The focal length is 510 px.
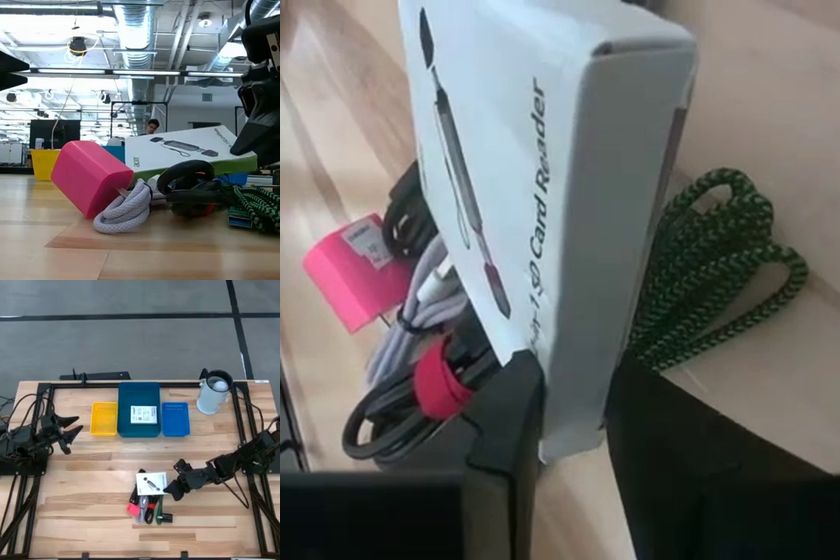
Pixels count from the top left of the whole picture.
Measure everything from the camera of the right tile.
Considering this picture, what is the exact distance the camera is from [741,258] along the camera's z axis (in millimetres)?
120

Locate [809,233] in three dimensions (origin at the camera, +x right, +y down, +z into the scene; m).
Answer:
(0.056, -0.010, 0.118)

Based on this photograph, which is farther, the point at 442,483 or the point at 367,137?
the point at 367,137

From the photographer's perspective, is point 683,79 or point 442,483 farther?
point 683,79

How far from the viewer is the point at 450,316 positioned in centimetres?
19.0

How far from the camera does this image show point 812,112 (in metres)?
0.120

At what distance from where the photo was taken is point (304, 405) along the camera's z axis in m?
0.319

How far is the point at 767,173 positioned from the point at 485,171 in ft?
0.228

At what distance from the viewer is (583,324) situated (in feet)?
0.283

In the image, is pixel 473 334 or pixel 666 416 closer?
pixel 666 416

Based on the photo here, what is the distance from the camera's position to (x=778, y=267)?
121 millimetres

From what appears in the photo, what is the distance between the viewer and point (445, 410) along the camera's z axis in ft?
0.562

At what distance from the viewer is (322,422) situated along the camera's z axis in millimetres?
296

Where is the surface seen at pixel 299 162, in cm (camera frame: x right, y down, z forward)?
(-19.4, -8.8, 36.4)

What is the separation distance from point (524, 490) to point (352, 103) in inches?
11.68

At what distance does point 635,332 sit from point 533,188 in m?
0.067

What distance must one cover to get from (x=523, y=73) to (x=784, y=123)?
7.8cm
